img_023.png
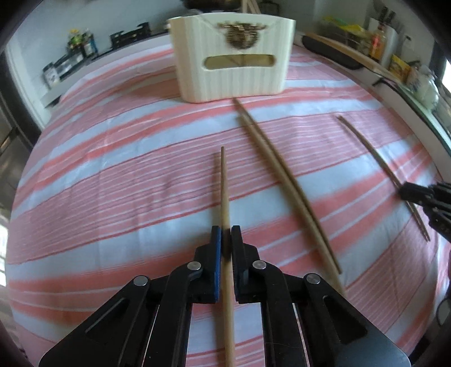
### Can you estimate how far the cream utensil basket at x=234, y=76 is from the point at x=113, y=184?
about 19.3 cm

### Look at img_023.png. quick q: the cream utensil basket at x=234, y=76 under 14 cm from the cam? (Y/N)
N

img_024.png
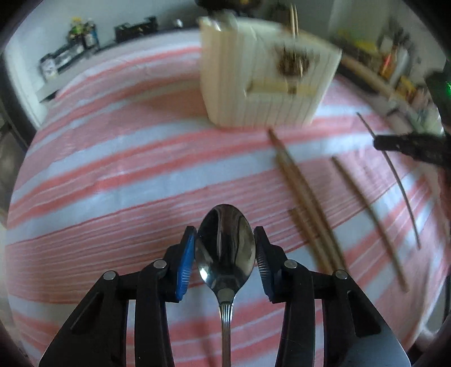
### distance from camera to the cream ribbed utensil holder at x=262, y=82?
about 15.3 cm

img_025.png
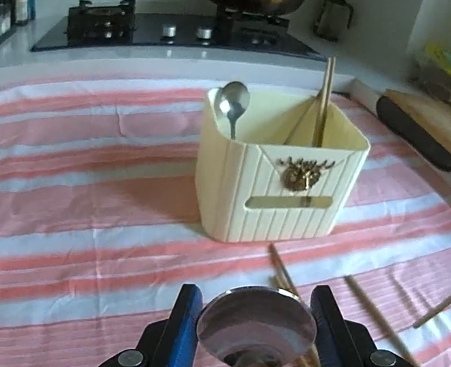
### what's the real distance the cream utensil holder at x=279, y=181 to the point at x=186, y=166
about 17.7 cm

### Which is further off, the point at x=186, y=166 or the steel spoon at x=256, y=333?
the point at x=186, y=166

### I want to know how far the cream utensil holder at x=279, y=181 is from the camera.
about 31.6 cm

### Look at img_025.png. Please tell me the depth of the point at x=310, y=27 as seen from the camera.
about 124.7 cm

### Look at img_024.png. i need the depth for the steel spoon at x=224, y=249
about 9.7 cm

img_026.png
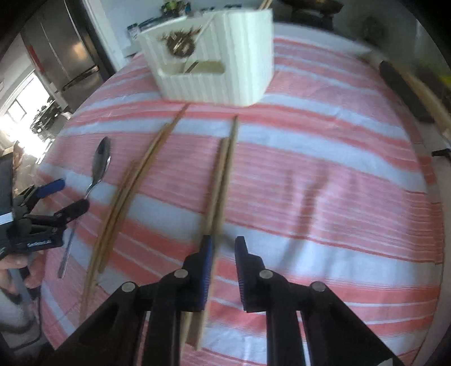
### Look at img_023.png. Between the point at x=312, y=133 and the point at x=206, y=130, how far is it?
about 12.6 cm

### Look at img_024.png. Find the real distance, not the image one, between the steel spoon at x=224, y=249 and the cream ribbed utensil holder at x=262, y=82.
about 15.9 cm

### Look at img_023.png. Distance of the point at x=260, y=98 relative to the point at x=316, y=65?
about 28.5 cm

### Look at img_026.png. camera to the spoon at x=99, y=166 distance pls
about 17.9 cm

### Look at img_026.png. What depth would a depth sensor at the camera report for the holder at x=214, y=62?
about 15.0 cm

